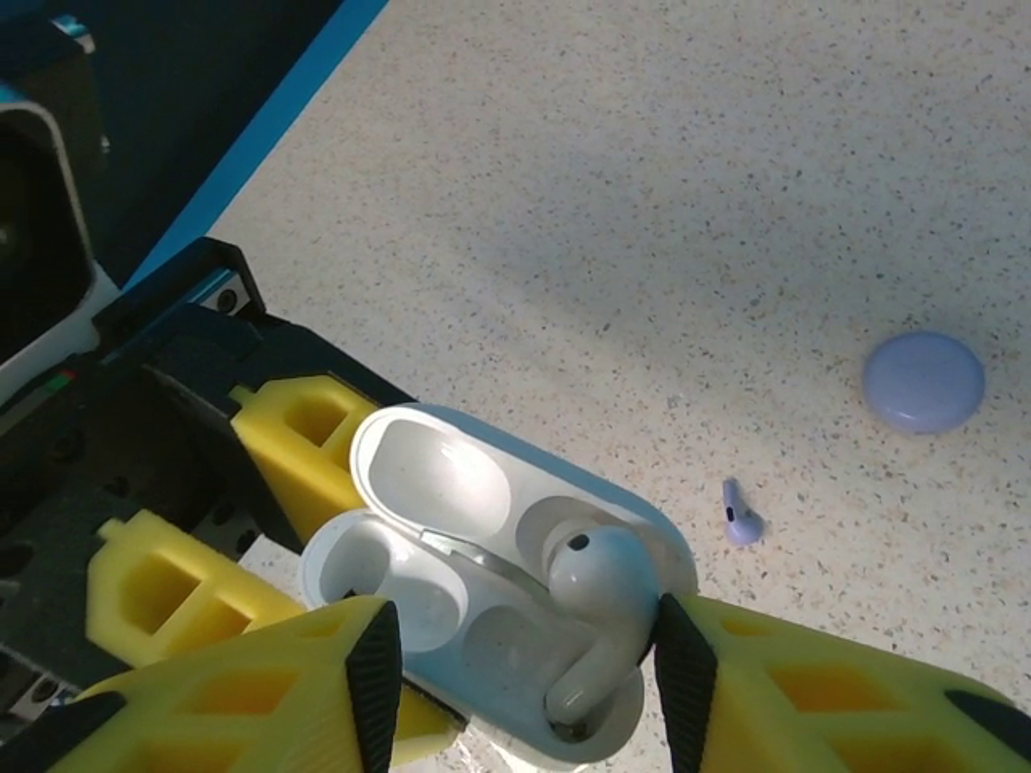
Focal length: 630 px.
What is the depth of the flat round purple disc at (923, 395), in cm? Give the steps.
Actual size ≈ 4.8 cm
Endpoints: (923, 332), (923, 432)
Size in pixels = 432 - 332 = 100 px
Distance = focal length · actual size / size in pixels = 630 · 4.8 / 100 = 30.2 cm
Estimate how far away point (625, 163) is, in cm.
41.7
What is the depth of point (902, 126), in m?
0.35
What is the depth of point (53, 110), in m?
0.09
